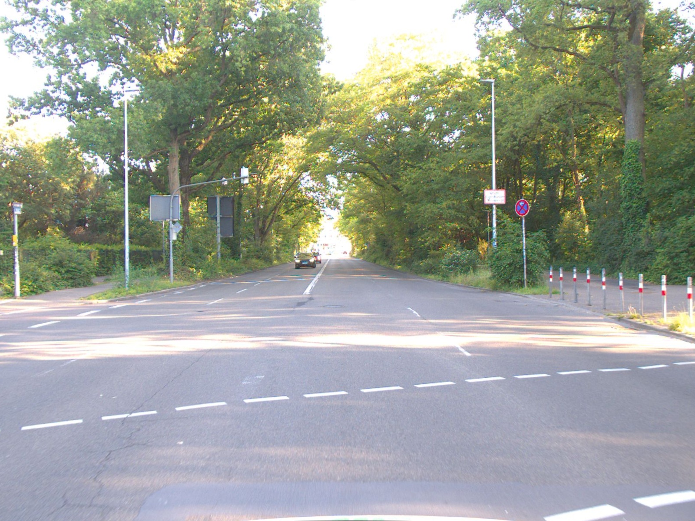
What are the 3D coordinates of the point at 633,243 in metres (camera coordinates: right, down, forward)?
(12.70, -0.70, 31.10)

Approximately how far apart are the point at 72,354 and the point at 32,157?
153 feet

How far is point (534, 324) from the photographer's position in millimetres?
14877

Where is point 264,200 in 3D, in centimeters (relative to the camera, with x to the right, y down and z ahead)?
(-923, -635, 7794)

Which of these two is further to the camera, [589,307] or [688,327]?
[589,307]

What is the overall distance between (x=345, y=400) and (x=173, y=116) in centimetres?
3337

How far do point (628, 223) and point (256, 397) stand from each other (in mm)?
27372

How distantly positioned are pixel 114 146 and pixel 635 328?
1091 inches

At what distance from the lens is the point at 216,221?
49.9m

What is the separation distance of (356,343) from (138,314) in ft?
31.3

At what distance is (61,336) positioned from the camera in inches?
574

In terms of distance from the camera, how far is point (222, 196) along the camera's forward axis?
54.2 meters

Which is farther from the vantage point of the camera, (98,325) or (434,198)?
(434,198)

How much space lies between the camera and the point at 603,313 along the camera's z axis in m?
17.4

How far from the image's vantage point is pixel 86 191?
6066 centimetres

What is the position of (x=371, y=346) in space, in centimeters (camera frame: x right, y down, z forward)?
(40, 136, 1169)

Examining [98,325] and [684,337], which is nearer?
[684,337]

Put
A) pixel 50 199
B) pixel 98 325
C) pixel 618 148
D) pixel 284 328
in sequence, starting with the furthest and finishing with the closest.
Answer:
pixel 50 199, pixel 618 148, pixel 98 325, pixel 284 328

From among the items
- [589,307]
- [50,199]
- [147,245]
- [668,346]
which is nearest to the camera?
[668,346]

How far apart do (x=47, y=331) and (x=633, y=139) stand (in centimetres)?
2591

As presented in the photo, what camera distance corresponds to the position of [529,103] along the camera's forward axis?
109ft

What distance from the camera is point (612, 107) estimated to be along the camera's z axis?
31.7 metres

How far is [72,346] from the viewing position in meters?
12.9
